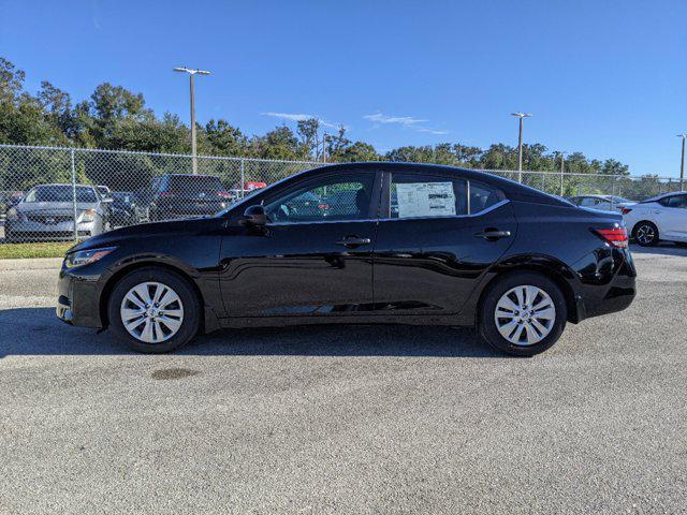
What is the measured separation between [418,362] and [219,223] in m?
1.97

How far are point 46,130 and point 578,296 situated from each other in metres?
39.0

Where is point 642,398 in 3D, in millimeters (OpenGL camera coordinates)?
(2003, -946, -3650)

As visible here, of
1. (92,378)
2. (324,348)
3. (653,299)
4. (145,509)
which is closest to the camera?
(145,509)

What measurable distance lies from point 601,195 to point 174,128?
110 ft

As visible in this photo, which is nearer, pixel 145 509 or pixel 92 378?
pixel 145 509

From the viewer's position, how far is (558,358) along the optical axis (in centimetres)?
448

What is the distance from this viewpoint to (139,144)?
4150 centimetres

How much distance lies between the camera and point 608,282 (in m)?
4.52

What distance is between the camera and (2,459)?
9.20ft

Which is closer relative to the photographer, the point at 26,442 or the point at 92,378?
the point at 26,442

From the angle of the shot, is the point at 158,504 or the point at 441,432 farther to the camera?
the point at 441,432

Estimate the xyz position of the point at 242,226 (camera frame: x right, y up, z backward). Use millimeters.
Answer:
(-832, 251, -4469)

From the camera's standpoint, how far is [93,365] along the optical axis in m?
4.29

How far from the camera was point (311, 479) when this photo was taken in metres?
2.64

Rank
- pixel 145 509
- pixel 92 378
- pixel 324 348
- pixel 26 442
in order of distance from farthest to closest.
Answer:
pixel 324 348
pixel 92 378
pixel 26 442
pixel 145 509

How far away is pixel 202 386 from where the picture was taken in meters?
3.83

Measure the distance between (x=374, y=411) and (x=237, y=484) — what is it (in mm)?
1083

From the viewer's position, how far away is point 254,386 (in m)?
3.83

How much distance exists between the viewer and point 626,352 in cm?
466

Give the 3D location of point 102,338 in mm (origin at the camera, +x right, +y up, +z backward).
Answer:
(-2218, -746, -5016)

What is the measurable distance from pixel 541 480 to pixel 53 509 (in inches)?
88.4

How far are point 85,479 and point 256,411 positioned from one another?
105 cm
